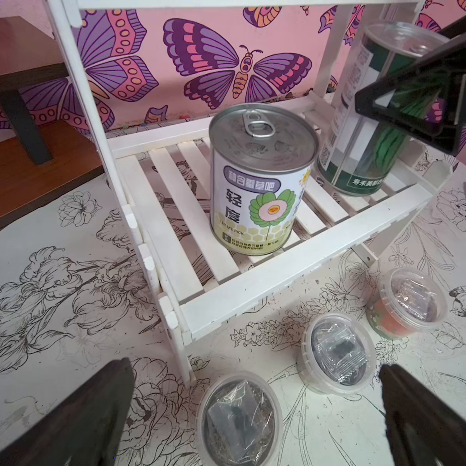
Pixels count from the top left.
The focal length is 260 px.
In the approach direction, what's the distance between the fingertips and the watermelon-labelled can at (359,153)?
I'd say 176 millimetres.
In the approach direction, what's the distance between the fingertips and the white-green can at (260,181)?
I'd say 90 millimetres.
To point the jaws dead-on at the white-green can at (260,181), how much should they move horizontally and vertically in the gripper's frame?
Move the gripper 3 millimetres right and 41 millimetres up.
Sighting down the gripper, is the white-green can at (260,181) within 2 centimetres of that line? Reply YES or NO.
NO.
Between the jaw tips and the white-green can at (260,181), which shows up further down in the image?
The jaw tips are further down in the image.
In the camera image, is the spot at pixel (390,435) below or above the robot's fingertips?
In the camera image, the spot at pixel (390,435) is below the robot's fingertips.
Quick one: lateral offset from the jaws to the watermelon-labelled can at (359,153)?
Approximately 93 millimetres right.
